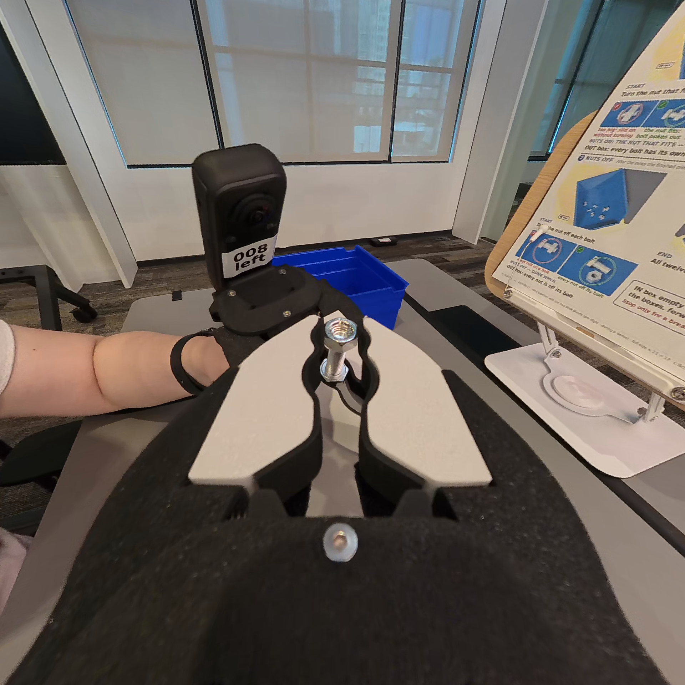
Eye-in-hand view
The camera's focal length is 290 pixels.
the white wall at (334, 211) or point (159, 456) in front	point (159, 456)
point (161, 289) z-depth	223 centimeters
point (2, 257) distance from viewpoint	215 centimeters
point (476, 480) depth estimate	6 centimeters
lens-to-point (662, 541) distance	28 centimeters
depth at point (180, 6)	186 centimeters
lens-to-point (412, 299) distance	66 centimeters
